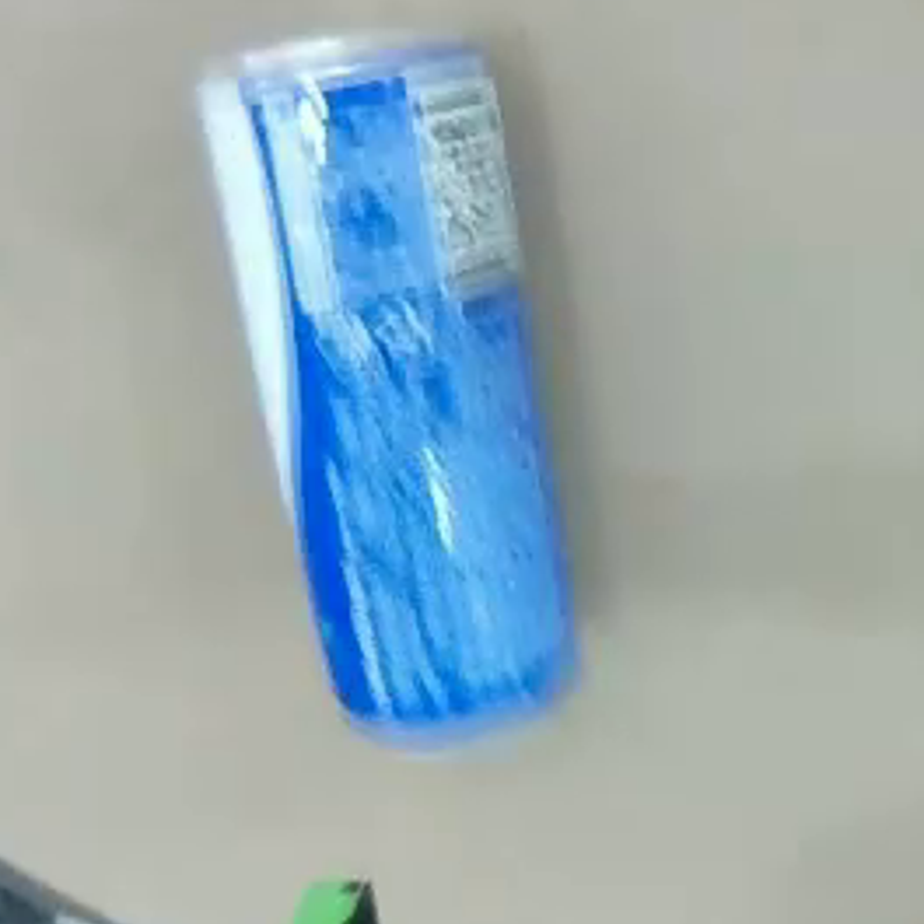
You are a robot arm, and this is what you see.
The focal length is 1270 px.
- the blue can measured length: 5.0 inches
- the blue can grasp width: 1.9 inches
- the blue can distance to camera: 7.9 inches
